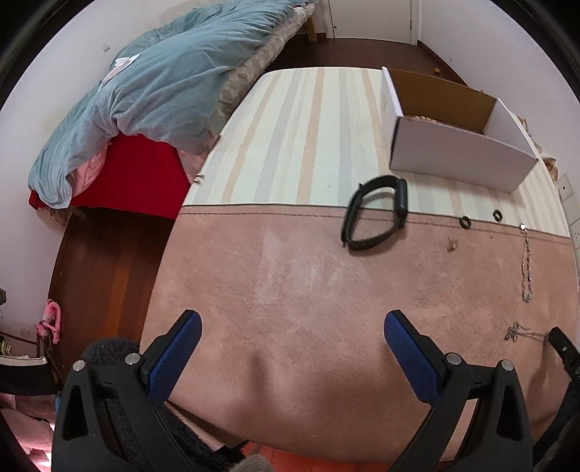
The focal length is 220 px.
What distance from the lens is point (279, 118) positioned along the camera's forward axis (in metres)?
0.28

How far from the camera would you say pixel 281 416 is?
0.14 m

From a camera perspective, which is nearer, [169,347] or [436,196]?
[169,347]

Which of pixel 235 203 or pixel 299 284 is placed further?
pixel 235 203

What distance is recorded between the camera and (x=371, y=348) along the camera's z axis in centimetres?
15.3

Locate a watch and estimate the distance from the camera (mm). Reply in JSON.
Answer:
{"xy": [375, 216], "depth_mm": 195}

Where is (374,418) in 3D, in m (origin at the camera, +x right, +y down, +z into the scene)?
(0.066, 0.136, 0.129)

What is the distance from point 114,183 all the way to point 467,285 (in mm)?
790

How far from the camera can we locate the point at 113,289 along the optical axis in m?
0.77

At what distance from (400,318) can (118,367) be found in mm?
124

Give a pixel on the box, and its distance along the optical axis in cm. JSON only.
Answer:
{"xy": [456, 155], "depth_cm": 16.1}

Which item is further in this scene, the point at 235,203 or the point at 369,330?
the point at 235,203

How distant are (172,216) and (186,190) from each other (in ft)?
0.57

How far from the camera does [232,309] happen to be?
0.19m

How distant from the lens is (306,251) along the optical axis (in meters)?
0.19

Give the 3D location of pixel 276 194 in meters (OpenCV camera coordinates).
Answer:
(-0.015, -0.053, 0.224)

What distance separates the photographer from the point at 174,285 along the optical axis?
0.674 feet

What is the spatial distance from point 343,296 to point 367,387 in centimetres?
7.8

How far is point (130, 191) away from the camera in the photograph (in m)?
0.51
